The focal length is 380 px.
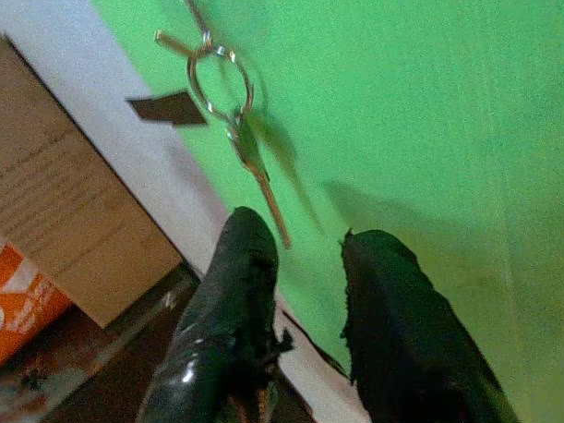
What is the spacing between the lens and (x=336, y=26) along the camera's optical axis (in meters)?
0.08

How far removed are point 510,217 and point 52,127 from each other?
0.55 m

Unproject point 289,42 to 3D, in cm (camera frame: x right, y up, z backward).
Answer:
(0.2, 4.1, -9.0)

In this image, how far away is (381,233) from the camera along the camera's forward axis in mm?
105

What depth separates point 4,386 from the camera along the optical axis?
0.59m

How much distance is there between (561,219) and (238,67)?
88 mm

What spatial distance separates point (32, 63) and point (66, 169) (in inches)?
5.35

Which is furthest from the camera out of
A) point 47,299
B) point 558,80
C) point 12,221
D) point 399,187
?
point 47,299

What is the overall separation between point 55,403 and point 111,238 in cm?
23.4

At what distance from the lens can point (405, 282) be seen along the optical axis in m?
0.08

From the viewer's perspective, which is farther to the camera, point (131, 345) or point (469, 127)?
point (131, 345)

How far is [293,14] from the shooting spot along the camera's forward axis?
0.275 ft

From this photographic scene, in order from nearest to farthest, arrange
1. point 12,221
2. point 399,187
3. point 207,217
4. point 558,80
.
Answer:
point 558,80 < point 399,187 < point 207,217 < point 12,221

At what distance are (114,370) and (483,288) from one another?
568 millimetres

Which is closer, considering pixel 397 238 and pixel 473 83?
pixel 473 83

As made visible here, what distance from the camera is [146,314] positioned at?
564 millimetres

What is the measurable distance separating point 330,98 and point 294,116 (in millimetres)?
17

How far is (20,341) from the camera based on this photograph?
63.0 centimetres

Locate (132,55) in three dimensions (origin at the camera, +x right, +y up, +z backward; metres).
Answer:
(-0.072, 0.075, -0.178)

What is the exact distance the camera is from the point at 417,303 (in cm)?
7.4

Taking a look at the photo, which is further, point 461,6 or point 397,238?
point 397,238

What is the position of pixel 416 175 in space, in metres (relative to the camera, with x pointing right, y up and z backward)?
(0.032, 0.008, -0.088)

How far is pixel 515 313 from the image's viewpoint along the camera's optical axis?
9.4cm
